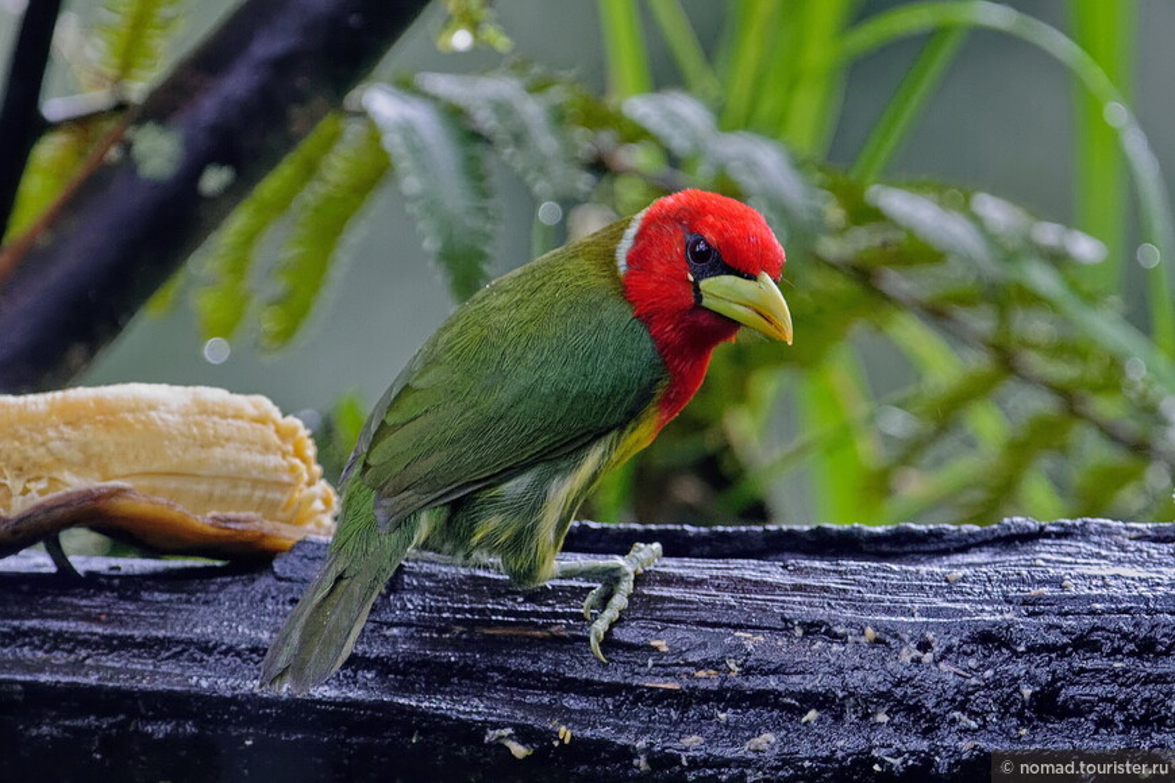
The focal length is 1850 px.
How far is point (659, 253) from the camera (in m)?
0.38
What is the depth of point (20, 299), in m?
0.40
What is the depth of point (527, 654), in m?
0.34
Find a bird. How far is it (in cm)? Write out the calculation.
Position in the image: (535, 416)
Edge pixels: (259, 683), (754, 209)
Size in the image = sqrt((754 - 259)**2 + (683 - 209)**2) = 685 px
True size ~ 13.6 cm
Depth = focal length * true size / size in the image = 1850 * 13.6 / 685 = 36.7 cm
